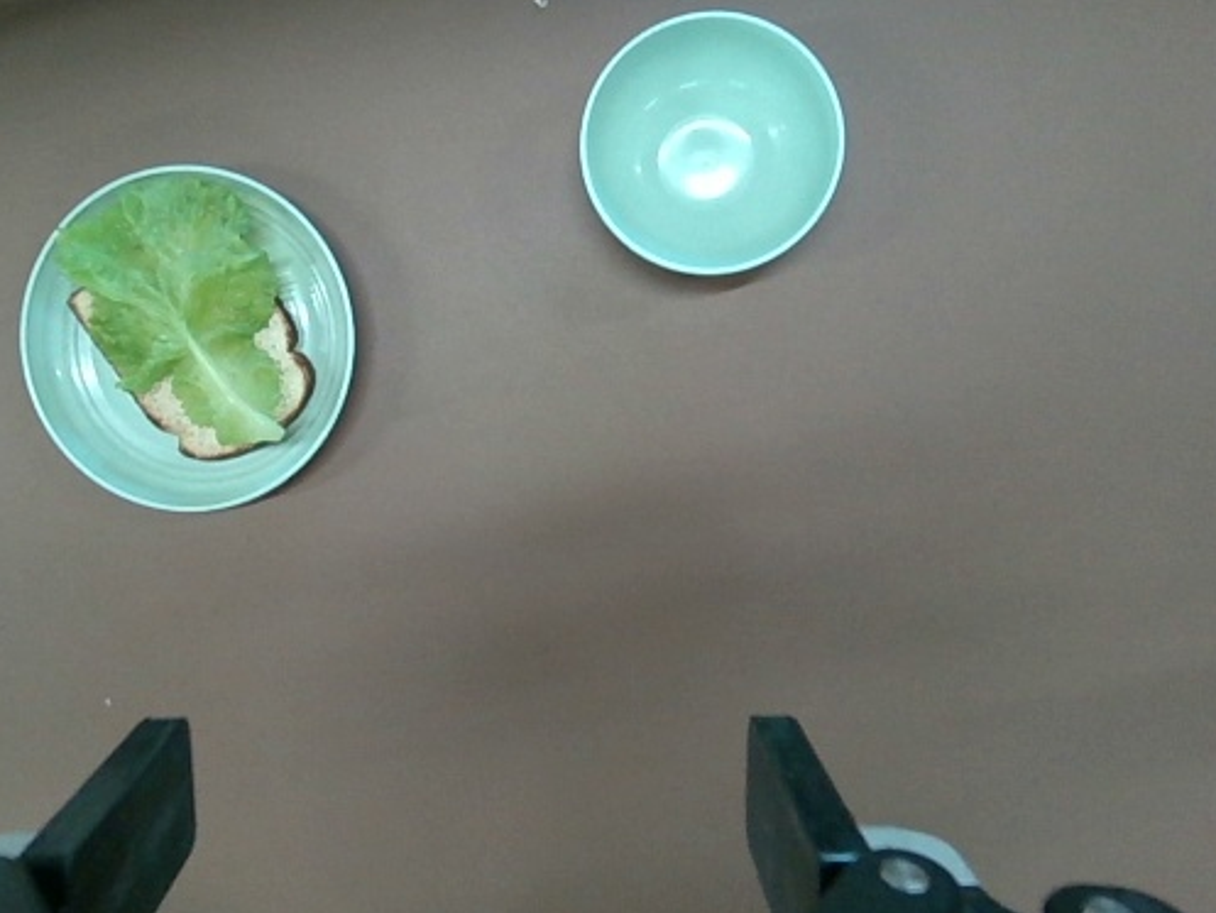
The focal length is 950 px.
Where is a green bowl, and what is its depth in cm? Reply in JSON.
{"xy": [710, 143], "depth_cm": 52.8}
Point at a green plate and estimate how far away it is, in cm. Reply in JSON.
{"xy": [96, 424], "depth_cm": 56.2}
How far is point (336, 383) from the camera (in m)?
0.550
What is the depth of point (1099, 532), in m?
0.530
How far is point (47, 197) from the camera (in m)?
0.576
